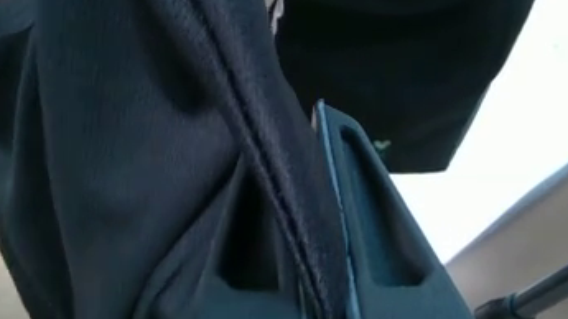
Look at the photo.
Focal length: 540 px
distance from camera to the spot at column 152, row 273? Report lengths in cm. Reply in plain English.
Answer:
Estimated at 12.4 cm.
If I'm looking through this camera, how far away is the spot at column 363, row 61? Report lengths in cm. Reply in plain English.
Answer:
63.7 cm, roughly.
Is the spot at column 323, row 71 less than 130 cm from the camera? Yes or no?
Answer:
Yes.
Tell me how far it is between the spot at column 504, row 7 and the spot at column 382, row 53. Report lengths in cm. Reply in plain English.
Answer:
I get 13.9 cm.
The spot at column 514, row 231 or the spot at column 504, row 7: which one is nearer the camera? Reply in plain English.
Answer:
the spot at column 504, row 7
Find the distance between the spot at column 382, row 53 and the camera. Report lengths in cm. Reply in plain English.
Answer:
I'd say 62.2 cm.
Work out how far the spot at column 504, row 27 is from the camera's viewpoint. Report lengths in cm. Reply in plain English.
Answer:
55.6 cm or so.
